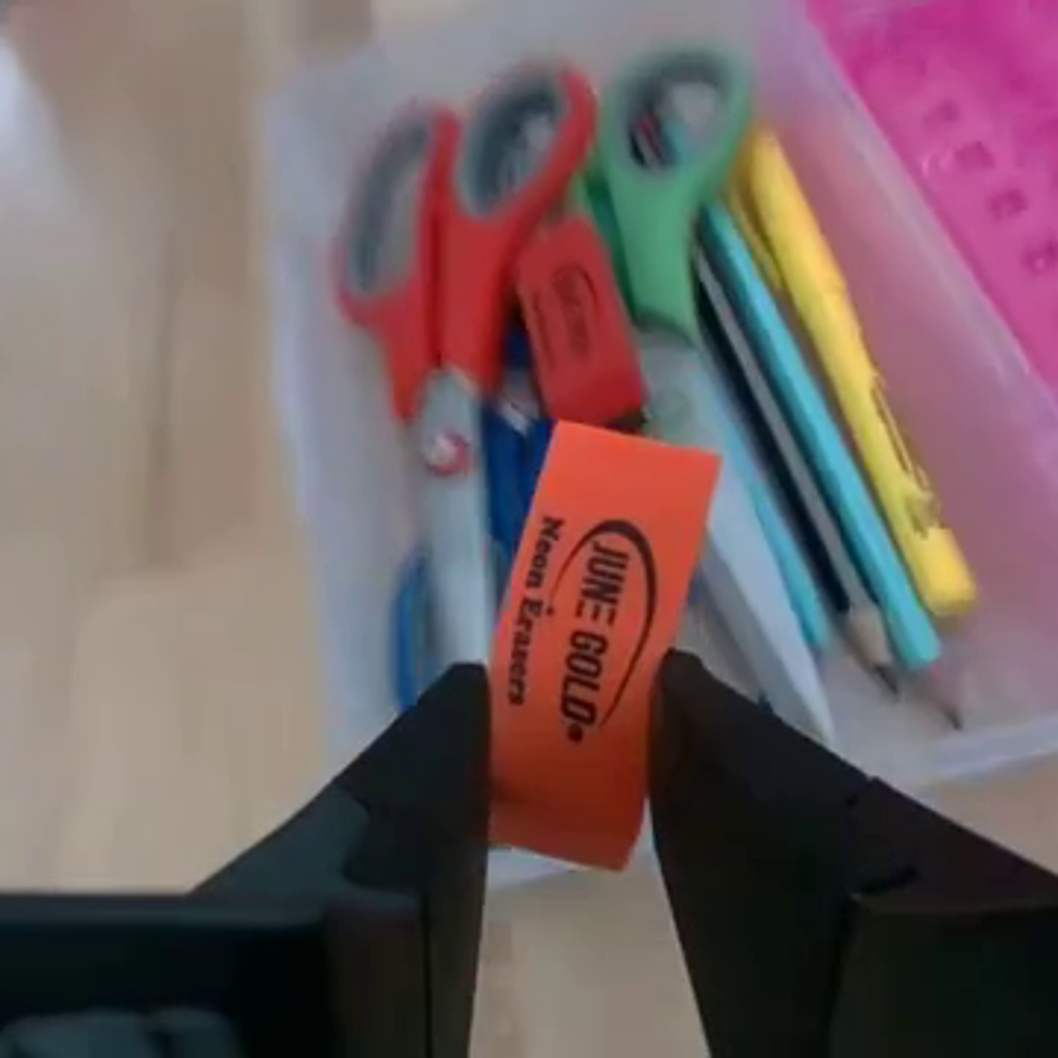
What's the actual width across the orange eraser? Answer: Approximately 1.7 cm
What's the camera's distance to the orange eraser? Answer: Approximately 9.9 cm
